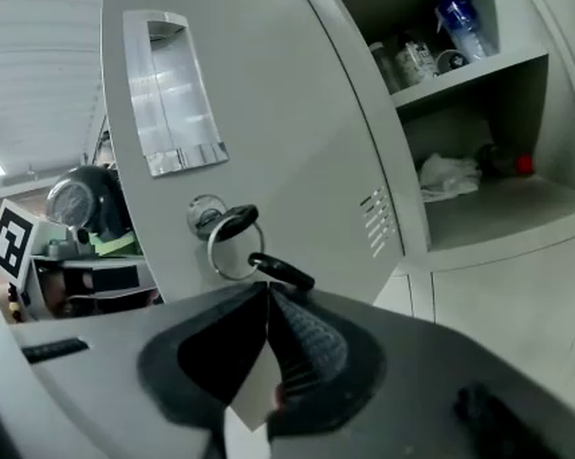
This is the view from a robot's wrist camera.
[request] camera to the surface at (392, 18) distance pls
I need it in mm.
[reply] Roughly 286 millimeters.
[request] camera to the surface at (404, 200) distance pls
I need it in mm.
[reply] Roughly 235 millimeters.
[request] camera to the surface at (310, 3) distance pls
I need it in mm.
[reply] Roughly 174 millimeters.
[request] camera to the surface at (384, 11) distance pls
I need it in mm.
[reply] Roughly 259 millimeters.
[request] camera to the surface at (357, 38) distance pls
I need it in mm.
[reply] Roughly 174 millimeters.
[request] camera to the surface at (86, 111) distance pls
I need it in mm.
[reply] Roughly 1774 millimeters.
